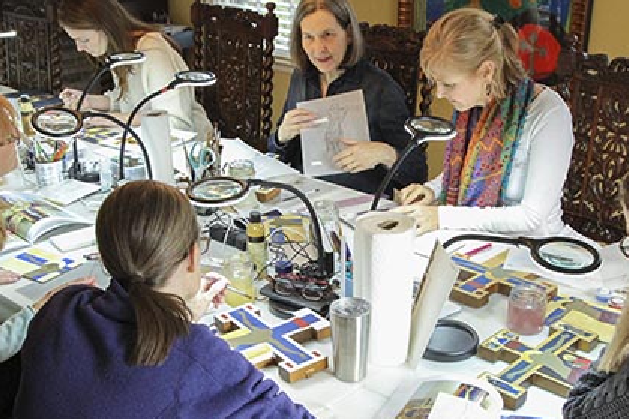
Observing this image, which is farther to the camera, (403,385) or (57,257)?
(57,257)

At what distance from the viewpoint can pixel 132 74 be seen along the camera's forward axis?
10.7 ft

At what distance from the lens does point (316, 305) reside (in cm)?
179

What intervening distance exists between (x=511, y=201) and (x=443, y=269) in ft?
3.08

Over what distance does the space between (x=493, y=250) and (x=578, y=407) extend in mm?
812

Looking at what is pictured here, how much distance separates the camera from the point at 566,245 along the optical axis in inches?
82.2

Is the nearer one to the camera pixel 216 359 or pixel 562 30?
pixel 216 359

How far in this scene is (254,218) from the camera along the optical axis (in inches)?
81.7

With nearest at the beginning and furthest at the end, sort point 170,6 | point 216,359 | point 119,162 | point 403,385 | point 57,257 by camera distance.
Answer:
point 216,359, point 403,385, point 57,257, point 119,162, point 170,6

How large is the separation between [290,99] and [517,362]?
1.77 m

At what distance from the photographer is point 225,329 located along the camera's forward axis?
5.69 ft

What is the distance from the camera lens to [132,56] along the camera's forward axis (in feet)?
8.37

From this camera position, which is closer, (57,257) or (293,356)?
(293,356)

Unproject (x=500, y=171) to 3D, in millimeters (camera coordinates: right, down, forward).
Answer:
(518, -102, 2372)

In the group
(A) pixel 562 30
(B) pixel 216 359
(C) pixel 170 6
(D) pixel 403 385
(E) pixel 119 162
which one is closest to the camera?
(B) pixel 216 359

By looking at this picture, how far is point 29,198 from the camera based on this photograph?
8.23ft

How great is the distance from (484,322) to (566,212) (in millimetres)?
1039

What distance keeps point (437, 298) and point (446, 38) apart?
3.17ft

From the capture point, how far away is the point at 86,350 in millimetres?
1233

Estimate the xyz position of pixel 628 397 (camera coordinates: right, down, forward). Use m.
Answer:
(0.47, 0.28, 1.25)

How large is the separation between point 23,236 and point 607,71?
1724 mm

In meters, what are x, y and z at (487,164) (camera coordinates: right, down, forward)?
(0.48, -0.12, 2.39)

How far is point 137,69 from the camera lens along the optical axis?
325 centimetres
